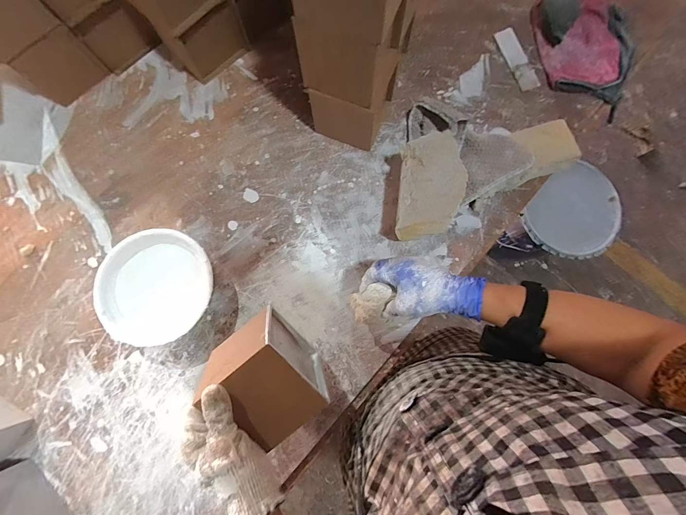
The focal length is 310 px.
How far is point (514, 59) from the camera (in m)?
0.596
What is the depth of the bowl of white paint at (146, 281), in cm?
49.8
